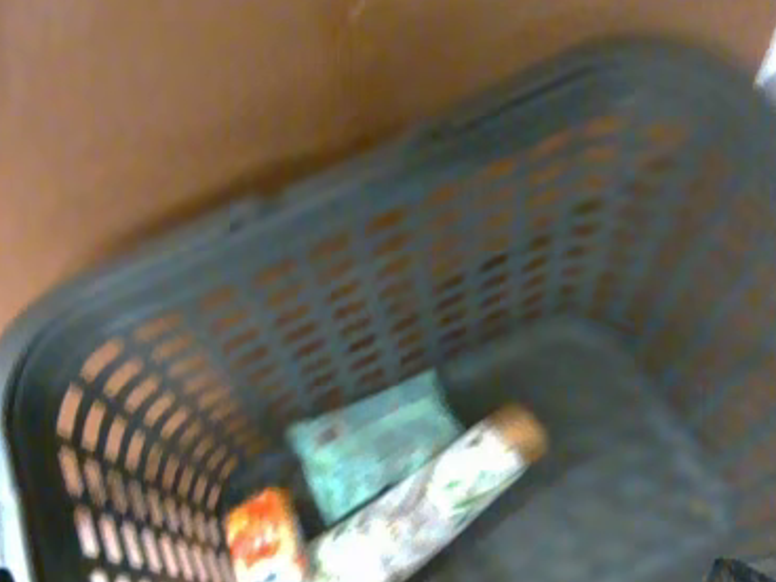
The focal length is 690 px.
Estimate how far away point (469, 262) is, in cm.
47.6
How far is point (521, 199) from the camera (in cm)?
44.4
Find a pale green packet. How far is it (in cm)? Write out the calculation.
Position in the image: (367, 443)
Edges: (306, 477), (451, 413)
Span in pixels = √((451 − 306)² + (477 − 413)²) = 158 px
Actual span ≈ 12.4 cm
Distance = focal length × actual span ÷ span in pixels = 690 × 12.4 ÷ 158 = 54.2 cm
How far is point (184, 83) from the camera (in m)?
0.37
